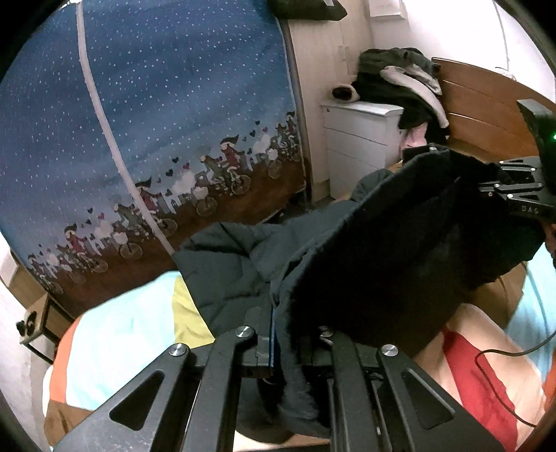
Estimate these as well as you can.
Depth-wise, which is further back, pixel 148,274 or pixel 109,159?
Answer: pixel 148,274
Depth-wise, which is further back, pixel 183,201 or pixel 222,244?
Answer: pixel 183,201
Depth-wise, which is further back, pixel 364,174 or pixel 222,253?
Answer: pixel 364,174
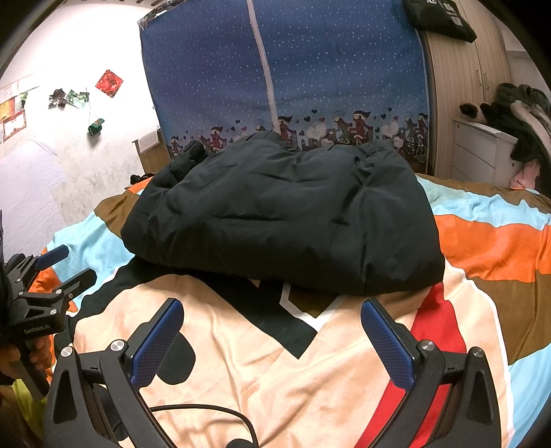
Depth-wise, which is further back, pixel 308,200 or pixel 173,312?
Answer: pixel 308,200
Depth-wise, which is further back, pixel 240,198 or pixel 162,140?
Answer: pixel 162,140
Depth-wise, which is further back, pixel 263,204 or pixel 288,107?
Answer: pixel 288,107
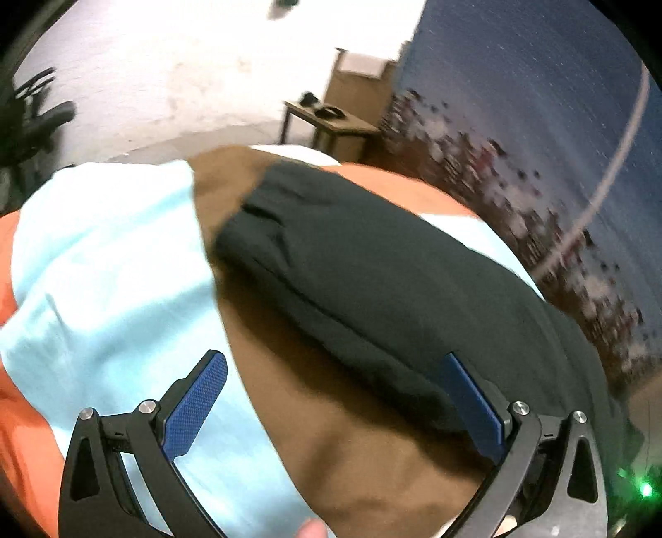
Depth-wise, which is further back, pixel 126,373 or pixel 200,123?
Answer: pixel 200,123
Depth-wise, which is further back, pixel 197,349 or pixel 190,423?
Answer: pixel 197,349
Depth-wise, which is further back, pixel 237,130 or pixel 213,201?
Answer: pixel 237,130
